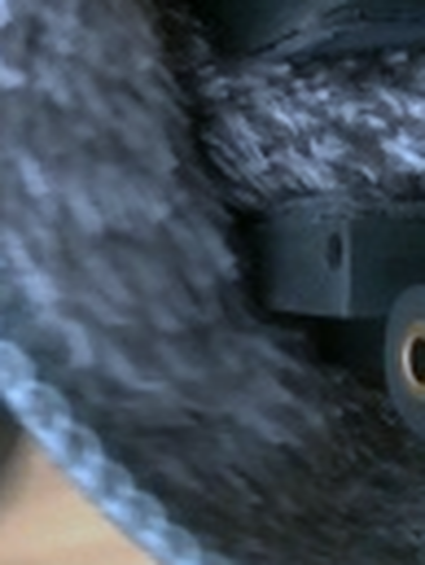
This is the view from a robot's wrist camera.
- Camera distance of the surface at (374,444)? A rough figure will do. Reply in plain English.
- From where the picture was taken, the surface at (374,444) is about 8 centimeters away.
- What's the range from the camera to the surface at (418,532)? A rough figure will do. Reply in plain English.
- The surface at (418,532) sits 8 centimeters from the camera.
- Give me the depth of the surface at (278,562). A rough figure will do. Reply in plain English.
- The camera depth at the surface at (278,562) is 7 centimeters.
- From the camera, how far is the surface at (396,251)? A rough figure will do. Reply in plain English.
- The distance from the camera to the surface at (396,251) is 7 centimeters.
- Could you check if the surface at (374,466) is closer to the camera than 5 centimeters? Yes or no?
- no
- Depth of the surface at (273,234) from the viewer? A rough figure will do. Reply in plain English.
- Relative to the camera, the surface at (273,234) sits at a depth of 8 centimeters.
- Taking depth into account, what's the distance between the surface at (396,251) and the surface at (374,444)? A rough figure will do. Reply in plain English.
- The distance of the surface at (396,251) from the surface at (374,444) is about 2 centimeters.
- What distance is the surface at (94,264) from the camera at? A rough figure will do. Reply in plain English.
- The camera sees the surface at (94,264) at a depth of 7 centimeters.
